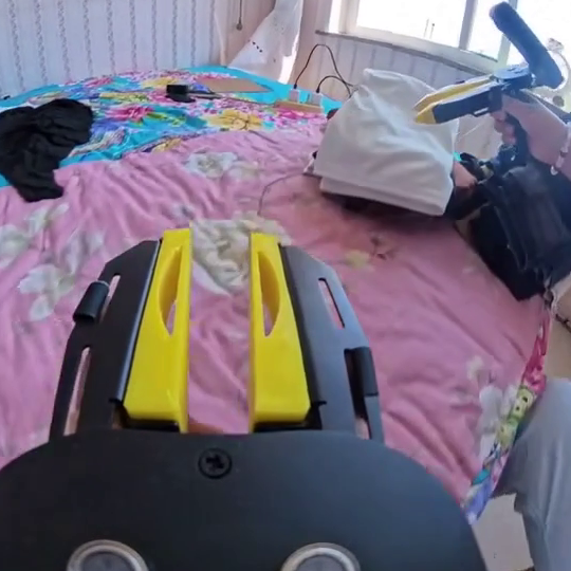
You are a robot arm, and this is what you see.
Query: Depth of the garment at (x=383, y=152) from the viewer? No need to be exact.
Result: 50 centimetres
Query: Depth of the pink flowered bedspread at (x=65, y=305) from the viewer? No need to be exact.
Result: 33 centimetres
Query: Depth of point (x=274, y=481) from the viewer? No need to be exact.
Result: 5 centimetres
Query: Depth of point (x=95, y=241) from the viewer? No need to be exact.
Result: 42 centimetres
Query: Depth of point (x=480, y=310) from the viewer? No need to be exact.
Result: 49 centimetres
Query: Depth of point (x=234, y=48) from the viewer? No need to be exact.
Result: 171 centimetres
